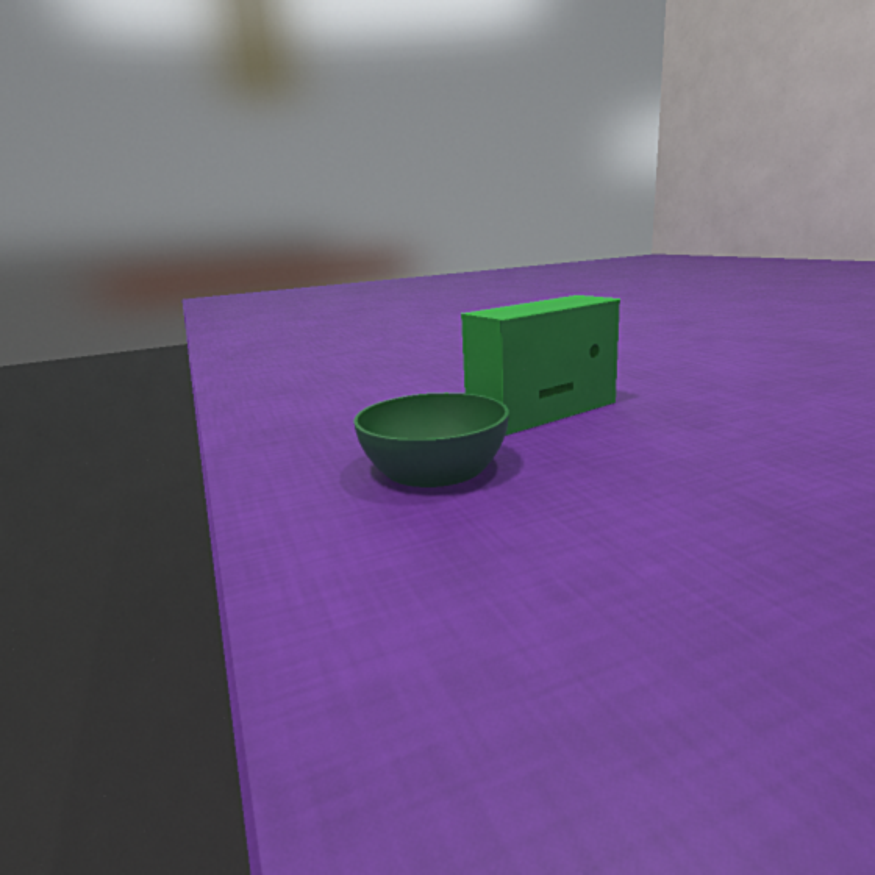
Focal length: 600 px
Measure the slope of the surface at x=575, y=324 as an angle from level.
approx. 90°
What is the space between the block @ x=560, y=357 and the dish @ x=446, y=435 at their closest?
approx. 1.5 cm
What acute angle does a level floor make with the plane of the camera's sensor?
approx. 70°
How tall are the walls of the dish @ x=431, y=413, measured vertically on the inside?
approx. 2.1 cm
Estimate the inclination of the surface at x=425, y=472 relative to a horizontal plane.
approx. 60°
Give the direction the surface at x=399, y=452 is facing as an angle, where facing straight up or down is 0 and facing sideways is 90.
approx. 79°
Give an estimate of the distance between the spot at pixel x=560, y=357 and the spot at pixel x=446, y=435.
approx. 7.5 cm
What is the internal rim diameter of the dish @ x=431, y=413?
approx. 6.6 cm
